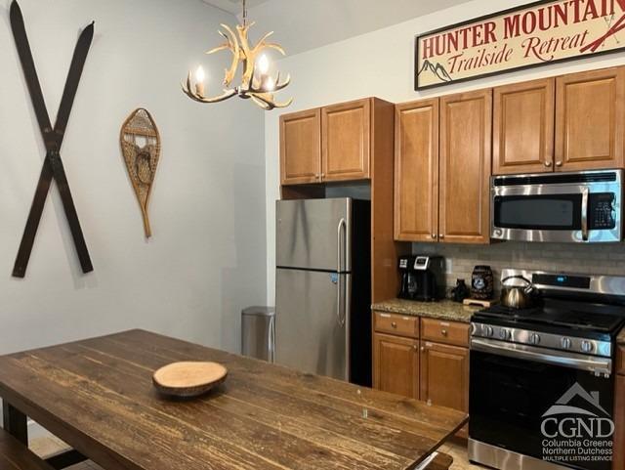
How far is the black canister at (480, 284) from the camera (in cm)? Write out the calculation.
Endpoints: (482, 264), (482, 300)
Physical size ≈ 24.1 cm
Size in the image = 300 - 264 = 36 px
Focal length ≈ 460 px
Distance from the camera = focal length × physical size / size in the image = 460 × 24.1 / 36 = 307.9 cm
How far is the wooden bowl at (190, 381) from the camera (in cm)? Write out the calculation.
Endpoints: (152, 379), (225, 379)
Physical size ≈ 28.8 cm
Size in the image = 225 - 152 = 73 px
Distance from the camera = focal length × physical size / size in the image = 460 × 28.8 / 73 = 181.5 cm
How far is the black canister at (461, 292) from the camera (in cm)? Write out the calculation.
Endpoints: (460, 278), (460, 302)
Physical size ≈ 17.4 cm
Size in the image = 302 - 278 = 24 px
Distance from the camera = focal length × physical size / size in the image = 460 × 17.4 / 24 = 333.5 cm
